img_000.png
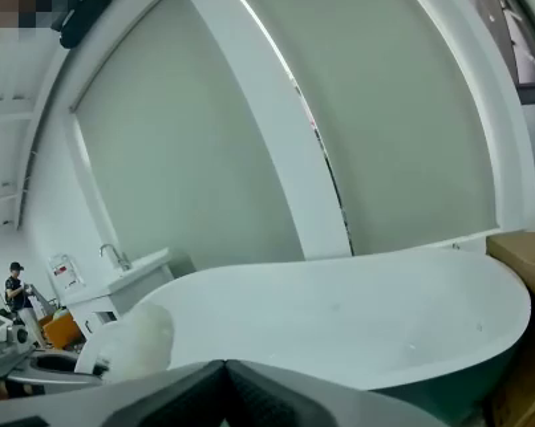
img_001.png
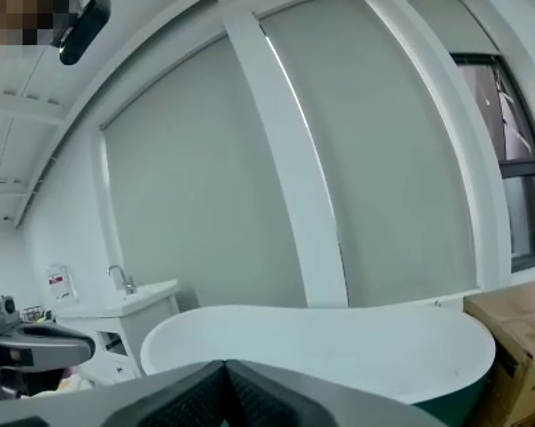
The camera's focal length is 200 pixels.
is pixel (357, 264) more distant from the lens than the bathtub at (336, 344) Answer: Yes
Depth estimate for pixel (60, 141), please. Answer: Around 67.7 inches
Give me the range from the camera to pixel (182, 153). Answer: Around 53.0 inches
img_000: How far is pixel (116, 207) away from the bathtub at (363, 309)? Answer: Around 72.0 inches
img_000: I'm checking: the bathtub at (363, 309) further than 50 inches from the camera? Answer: No
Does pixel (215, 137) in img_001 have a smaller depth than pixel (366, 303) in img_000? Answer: No
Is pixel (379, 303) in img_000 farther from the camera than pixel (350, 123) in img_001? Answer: No
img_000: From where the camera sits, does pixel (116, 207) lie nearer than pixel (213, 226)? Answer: No
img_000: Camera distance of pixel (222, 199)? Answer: Around 44.0 inches
